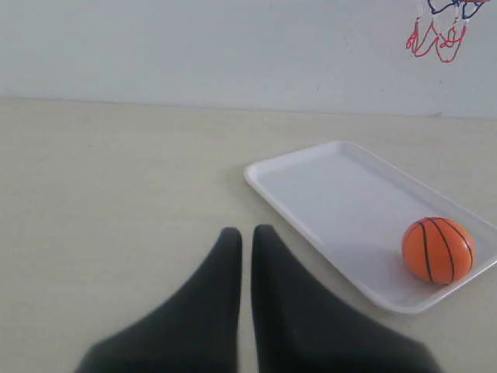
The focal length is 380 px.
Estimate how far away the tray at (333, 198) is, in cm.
43.6
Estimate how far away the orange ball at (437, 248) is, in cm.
34.0
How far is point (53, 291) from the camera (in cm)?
34.3
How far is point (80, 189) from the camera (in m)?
0.467
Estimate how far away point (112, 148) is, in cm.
55.5
